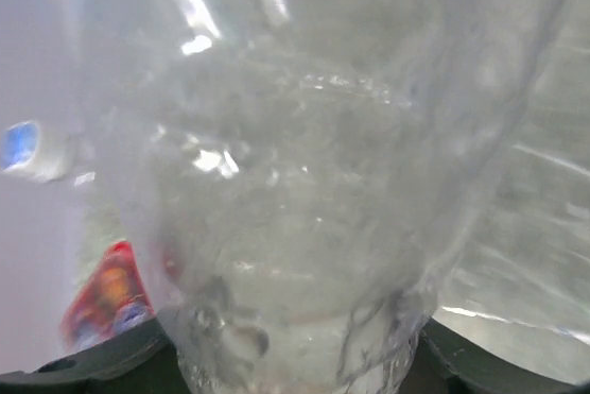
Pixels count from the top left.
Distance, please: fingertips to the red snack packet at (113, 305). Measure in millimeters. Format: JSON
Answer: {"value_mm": 349}
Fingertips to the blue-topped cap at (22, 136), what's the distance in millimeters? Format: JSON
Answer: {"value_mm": 203}
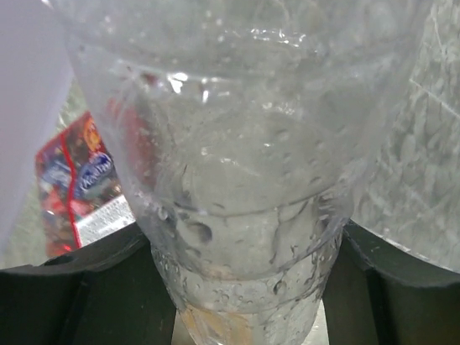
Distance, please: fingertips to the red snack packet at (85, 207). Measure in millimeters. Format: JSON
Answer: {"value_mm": 318}
